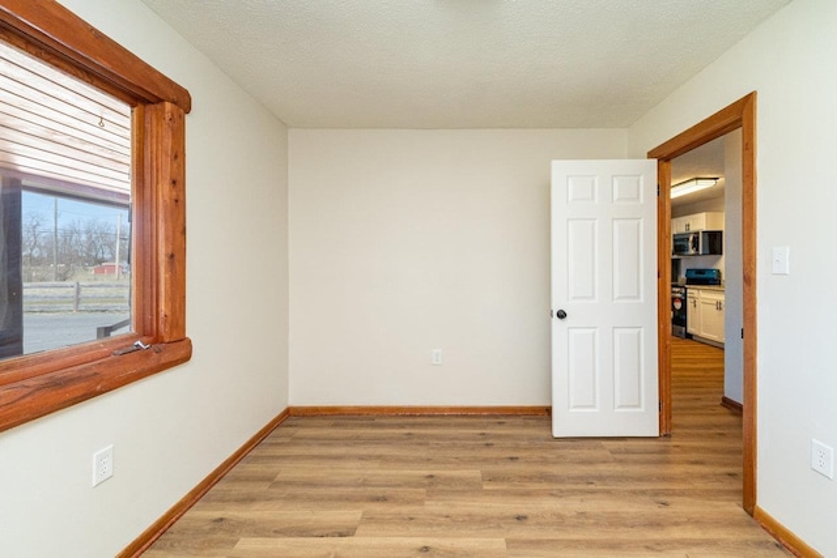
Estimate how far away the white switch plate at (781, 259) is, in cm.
177.0
